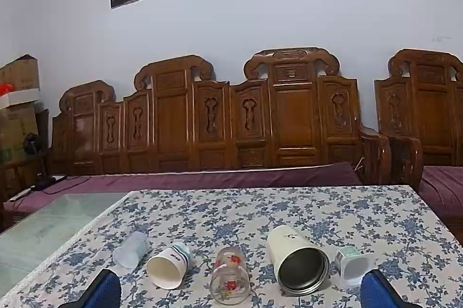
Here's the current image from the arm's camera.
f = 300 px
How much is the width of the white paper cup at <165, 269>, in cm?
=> 9.2 centimetres
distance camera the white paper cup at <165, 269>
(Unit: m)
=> 0.512 metres
